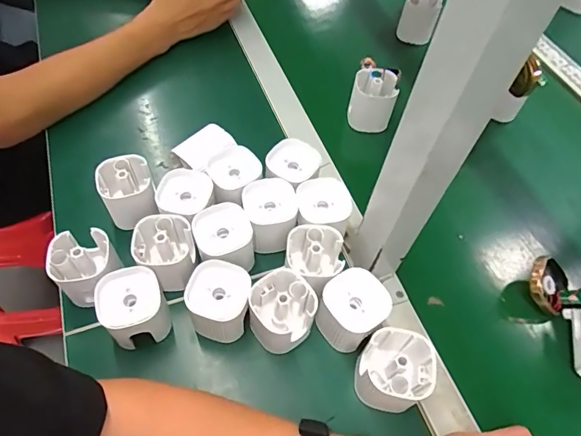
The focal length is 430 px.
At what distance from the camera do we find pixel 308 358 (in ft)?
1.394

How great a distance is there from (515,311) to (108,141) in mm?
526

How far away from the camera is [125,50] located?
0.624 meters

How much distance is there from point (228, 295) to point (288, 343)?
73mm

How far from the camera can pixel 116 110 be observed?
596 mm

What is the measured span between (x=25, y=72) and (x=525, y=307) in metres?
0.643

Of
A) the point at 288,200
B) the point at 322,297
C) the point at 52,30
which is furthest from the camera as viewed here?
the point at 52,30

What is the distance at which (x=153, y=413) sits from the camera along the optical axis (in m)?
0.320

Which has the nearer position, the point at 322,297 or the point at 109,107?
the point at 322,297

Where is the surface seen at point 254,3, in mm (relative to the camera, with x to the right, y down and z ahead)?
(-90, -540, 1087)

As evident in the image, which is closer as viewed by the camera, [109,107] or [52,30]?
[109,107]

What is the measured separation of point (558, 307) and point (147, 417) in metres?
0.405

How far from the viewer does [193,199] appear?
1.477 ft

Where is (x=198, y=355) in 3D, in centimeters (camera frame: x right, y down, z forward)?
(-9.0, 13.2, 41.5)

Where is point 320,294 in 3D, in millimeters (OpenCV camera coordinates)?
(27, 69, 394)

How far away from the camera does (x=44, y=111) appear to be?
54.4 cm

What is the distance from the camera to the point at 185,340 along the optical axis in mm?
422

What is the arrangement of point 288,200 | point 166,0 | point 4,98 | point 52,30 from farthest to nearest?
point 52,30
point 166,0
point 4,98
point 288,200

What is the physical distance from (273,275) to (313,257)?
0.140ft

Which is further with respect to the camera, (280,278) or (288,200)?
(288,200)

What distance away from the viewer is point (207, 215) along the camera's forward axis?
1.411 feet

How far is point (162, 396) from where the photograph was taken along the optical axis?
333 millimetres

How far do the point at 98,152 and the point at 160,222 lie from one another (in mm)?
199
